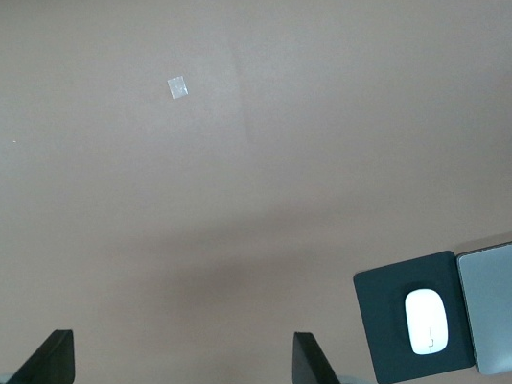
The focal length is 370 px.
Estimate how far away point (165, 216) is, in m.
0.61
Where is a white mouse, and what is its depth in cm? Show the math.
Pixel: (426, 314)
Edges: (408, 324), (446, 318)
Apparent span = sqrt((446 - 408)^2 + (324 - 318)^2) = 38 px
Physical span: about 5.8 cm
Depth = focal length * physical span / apparent span = 370 * 5.8 / 38 = 56.5 cm
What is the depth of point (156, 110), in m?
0.58
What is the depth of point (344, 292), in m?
0.61
